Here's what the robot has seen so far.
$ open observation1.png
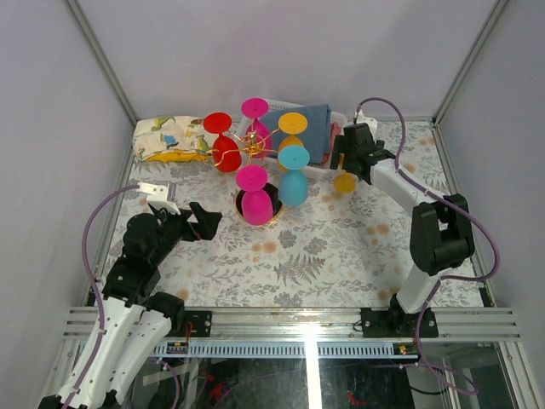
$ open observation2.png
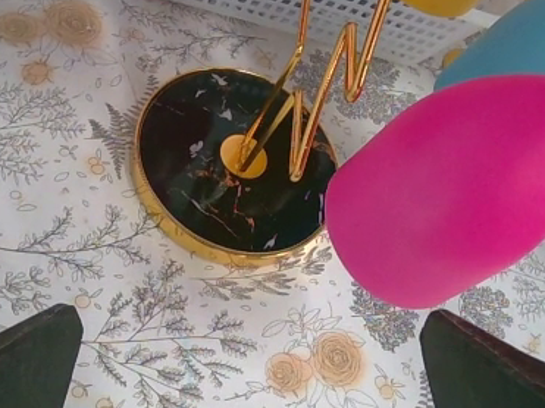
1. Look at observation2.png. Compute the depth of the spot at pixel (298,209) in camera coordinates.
~411 mm.
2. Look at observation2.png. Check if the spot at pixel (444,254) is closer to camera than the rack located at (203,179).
Yes.
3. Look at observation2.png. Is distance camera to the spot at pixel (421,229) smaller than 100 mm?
No.
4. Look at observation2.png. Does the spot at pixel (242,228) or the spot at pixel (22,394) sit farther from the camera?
The spot at pixel (242,228).
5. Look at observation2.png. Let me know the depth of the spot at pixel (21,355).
~111 mm.
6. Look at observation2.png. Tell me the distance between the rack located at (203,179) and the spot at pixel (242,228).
~43 mm.
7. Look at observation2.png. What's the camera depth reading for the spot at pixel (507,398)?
~98 mm.
